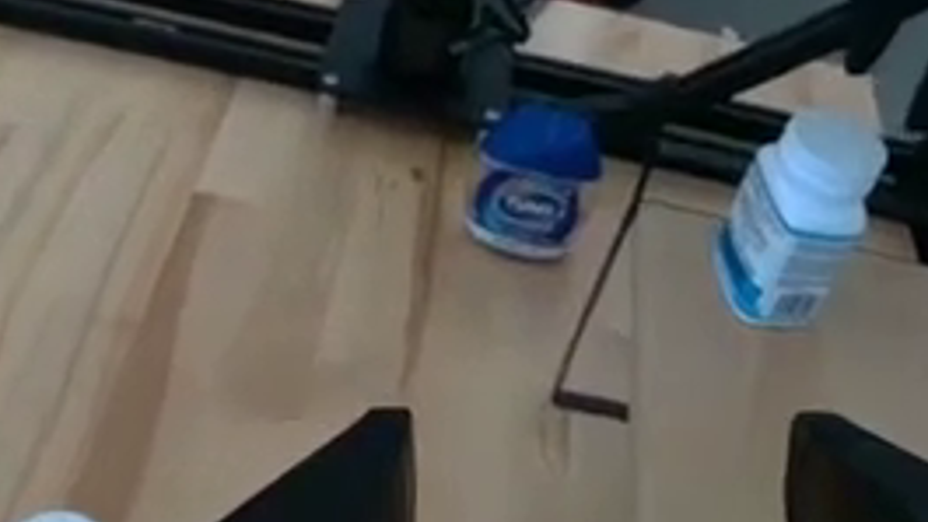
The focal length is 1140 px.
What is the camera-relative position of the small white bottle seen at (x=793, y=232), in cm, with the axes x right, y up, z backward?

(10.9, 1.7, -44.6)

